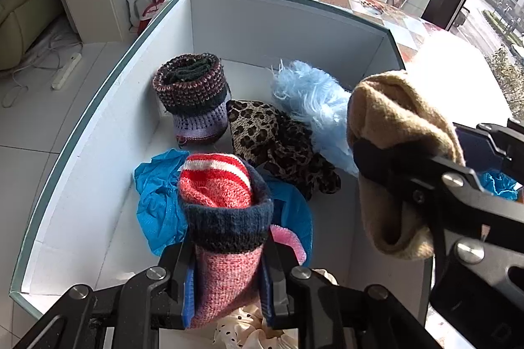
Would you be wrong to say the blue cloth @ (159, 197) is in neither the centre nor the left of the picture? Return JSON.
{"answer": "yes"}
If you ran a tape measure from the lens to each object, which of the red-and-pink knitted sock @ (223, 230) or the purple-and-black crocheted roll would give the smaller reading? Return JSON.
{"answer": "the red-and-pink knitted sock"}
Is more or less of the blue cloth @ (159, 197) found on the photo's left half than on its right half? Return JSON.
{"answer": "more"}
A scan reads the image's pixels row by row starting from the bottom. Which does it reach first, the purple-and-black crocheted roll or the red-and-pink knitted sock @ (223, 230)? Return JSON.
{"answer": "the red-and-pink knitted sock"}
